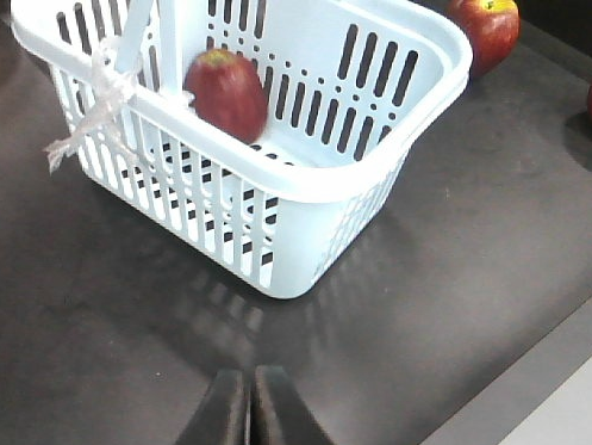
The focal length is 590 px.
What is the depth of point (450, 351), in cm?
41.7
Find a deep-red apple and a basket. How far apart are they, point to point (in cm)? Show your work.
Deep-red apple: pixel (222, 80), depth ≈ 46.8 cm
Basket: pixel (356, 74), depth ≈ 44.7 cm
Difference in the image plane ≈ 10.2 cm
Depth difference = 46.8 − 44.7 = 2.1 cm
Total distance = √(difference in the image plane² + depth difference²) = √(10.2² + 2.1²) = 10.4 cm
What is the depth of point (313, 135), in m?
0.510
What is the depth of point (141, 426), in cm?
37.3
